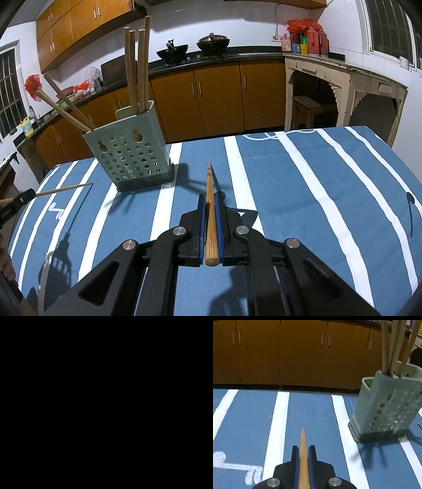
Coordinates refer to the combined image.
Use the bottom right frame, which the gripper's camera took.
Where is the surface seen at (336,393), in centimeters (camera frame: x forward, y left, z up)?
(167.0, -19.6, 11.1)

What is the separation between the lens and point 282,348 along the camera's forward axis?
4.351 feet

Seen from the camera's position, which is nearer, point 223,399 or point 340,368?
point 223,399

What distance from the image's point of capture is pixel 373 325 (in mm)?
1253

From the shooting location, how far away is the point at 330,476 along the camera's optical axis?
0.087 metres

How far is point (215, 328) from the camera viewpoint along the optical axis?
1115 mm

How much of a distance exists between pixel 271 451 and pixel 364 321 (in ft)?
4.424

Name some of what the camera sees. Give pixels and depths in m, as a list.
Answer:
- pale green perforated utensil holder (389, 408): 0.256 m

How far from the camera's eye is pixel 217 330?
112.9 cm

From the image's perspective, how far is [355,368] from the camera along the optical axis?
150.4cm

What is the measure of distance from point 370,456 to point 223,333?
1.462 meters

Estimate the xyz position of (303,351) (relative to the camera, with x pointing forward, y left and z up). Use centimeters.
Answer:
(136.1, 11.3, 46.8)

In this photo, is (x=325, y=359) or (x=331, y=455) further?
(x=325, y=359)

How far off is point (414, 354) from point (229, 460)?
165.0 cm

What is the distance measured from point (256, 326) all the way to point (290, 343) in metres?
0.327

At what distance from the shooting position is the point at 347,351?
1.390 metres

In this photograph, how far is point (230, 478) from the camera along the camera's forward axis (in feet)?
0.654

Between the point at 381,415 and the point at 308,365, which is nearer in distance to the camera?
the point at 381,415
